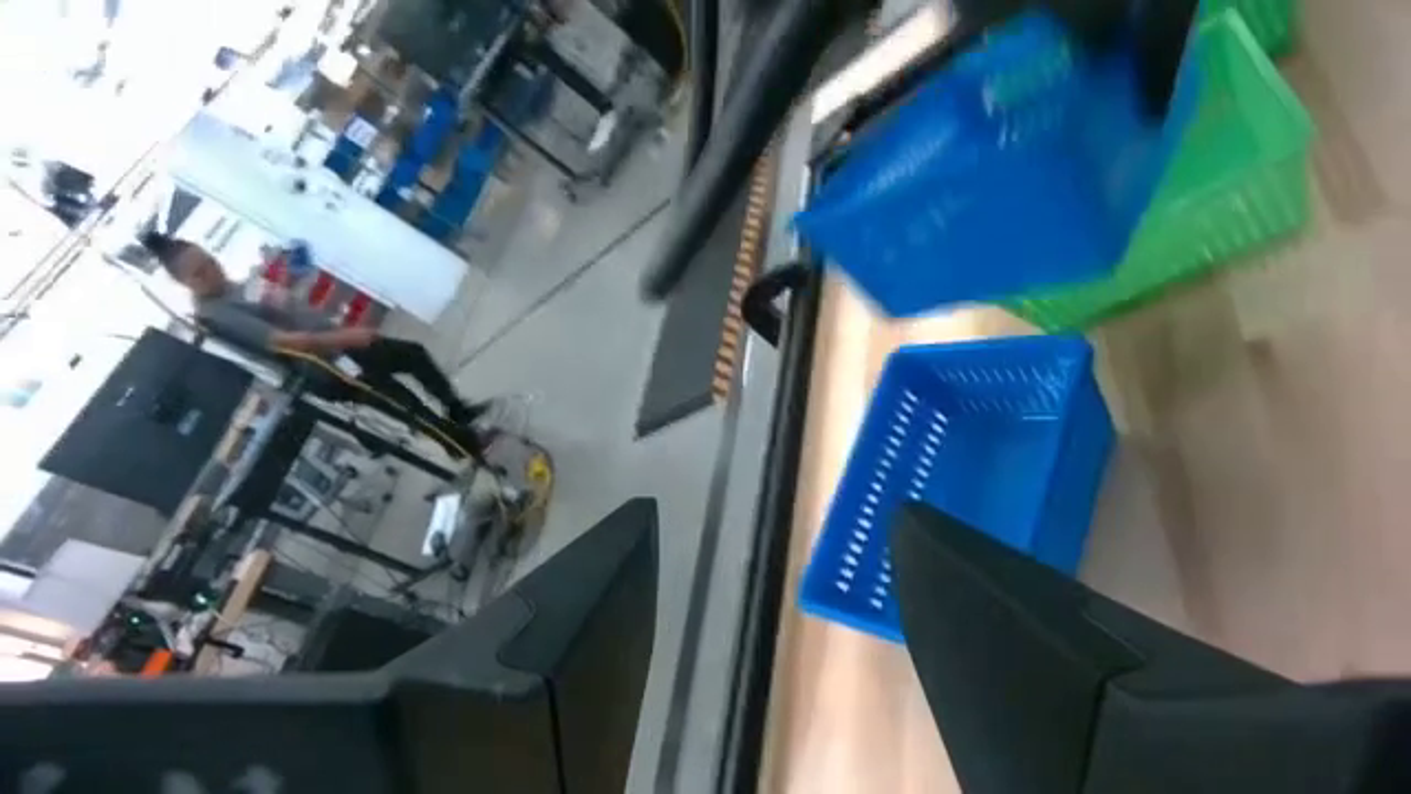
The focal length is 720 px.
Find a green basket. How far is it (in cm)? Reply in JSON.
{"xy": [1231, 197], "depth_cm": 31.4}
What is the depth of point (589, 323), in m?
3.483
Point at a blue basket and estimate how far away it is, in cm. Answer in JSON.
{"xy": [982, 444], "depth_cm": 39.9}
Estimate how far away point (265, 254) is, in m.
4.615
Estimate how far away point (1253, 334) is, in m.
0.322
